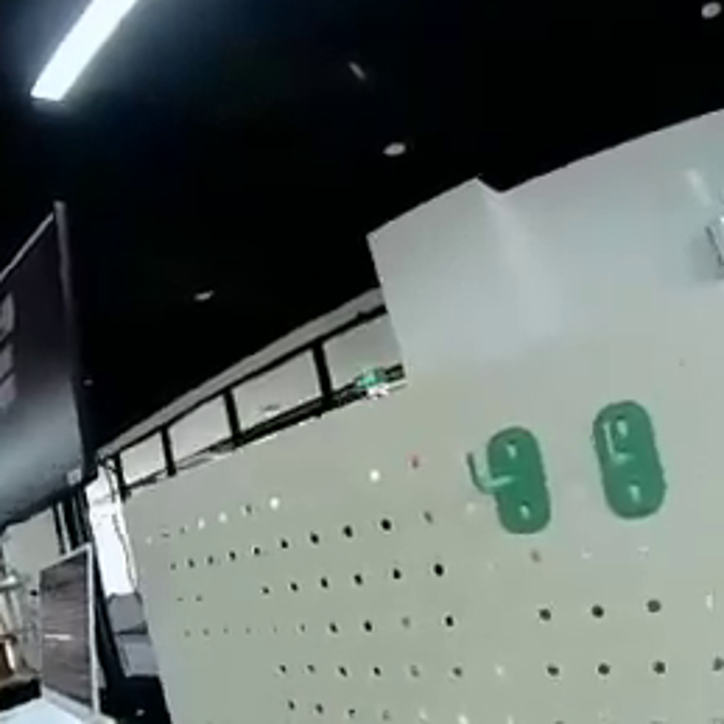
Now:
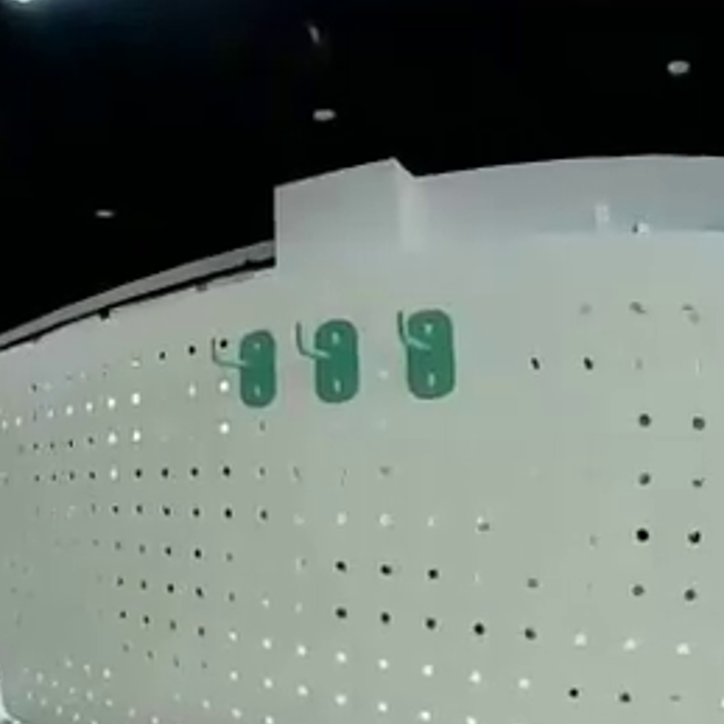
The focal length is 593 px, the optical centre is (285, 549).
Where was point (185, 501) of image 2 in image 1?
[437, 659]
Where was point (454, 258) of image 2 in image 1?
out of view
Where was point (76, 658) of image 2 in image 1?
out of view
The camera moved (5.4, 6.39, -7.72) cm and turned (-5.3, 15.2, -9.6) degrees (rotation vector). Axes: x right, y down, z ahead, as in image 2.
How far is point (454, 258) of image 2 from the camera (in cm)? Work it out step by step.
In image 1: out of view, so can't triangulate
Depth by eye ≈ 26.0 cm
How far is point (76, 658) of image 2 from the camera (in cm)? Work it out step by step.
In image 1: out of view, so can't triangulate
Depth by eye ≈ 46.8 cm
